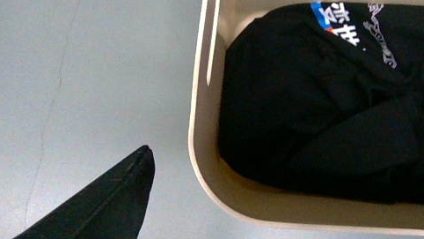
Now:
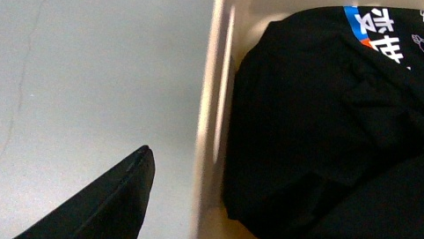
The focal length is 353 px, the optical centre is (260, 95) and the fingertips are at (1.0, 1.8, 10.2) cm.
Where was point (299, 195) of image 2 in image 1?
[276, 142]
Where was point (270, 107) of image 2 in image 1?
[253, 78]
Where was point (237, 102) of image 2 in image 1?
[227, 76]
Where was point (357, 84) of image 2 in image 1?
[321, 60]
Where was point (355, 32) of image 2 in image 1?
[320, 22]
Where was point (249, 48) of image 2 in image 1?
[237, 40]
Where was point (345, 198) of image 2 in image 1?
[310, 142]
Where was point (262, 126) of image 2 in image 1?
[247, 92]
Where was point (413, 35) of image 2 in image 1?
[364, 22]
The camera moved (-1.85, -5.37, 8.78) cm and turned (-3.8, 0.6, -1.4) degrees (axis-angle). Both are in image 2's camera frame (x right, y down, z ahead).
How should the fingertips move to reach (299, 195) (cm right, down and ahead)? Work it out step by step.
Same point in image 1: (276, 142)
Lens distortion: small
With the camera's turn undone = (276, 142) rotated by (3.8, -0.6, 1.4) degrees = (271, 119)
Disparity in y = 119 - 195 = -76 px
Pixels from centre = 119 - 95 = 24 px
Depth = (focal length * move down - pixels from centre * move ahead) / disparity = (353 * (-5.37) - 24 * 8.78) / (-76) = (-1895.61 - 210.72) / (-76) = -2106.33 / (-76) = 27.7 cm
Right of the camera = (x - centre x) * depth / focal length = (299 - 260) * 27.7 / 353 = 3.1 cm
Down from the camera = (y - centre y) * depth / focal length = (195 - 95) * 27.7 / 353 = 7.8 cm
Offset = (right, down, depth) - fingertips = (3.1, 7.8, 27.7) - (1.0, 1.8, 10.2) = (2.1, 6.0, 17.5) cm
Would closing now pinch that exact spot? no
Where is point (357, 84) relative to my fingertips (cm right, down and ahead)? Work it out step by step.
Same point in image 1: (321, 60)
Lens distortion: small
With the camera's turn undone = (321, 60) rotated by (3.8, -0.6, 1.4) degrees = (319, 38)
Disparity in y = 38 - 84 = -46 px
Pixels from centre = 38 - 95 = -57 px
Depth = (focal length * move down - pixels from centre * move ahead) / disparity = (353 * (-5.37) - (-57) * 8.78) / (-46) = (-1895.61 - (-500.46)) / (-46) = -1395.15 / (-46) = 30.3 cm
Right of the camera = (x - centre x) * depth / focal length = (357 - 260) * 30.3 / 353 = 8.3 cm
Down from the camera = (y - centre y) * depth / focal length = (84 - 95) * 30.3 / 353 = -0.9 cm
Offset = (right, down, depth) - fingertips = (8.3, -0.9, 30.3) - (1.0, 1.8, 10.2) = (7.3, -2.7, 20.1) cm
Would closing now pinch that exact spot? no
